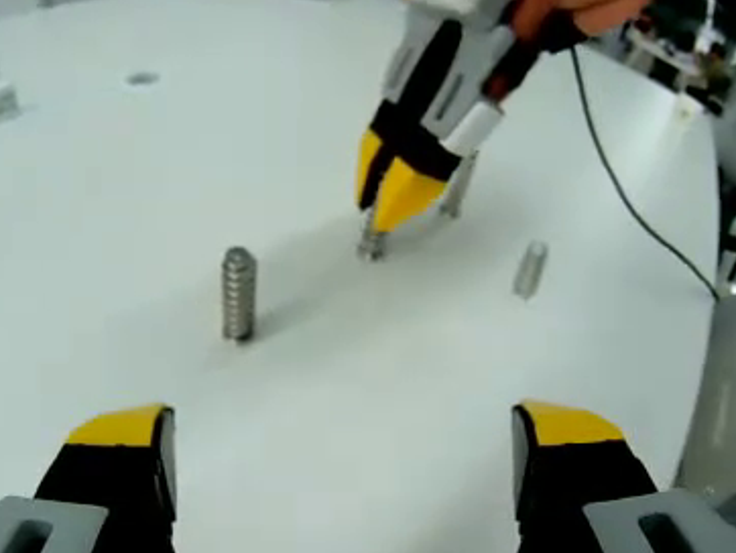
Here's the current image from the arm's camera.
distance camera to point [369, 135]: 248mm
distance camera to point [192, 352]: 203mm
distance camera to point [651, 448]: 209mm
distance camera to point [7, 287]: 189mm
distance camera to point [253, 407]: 192mm
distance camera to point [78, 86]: 367mm
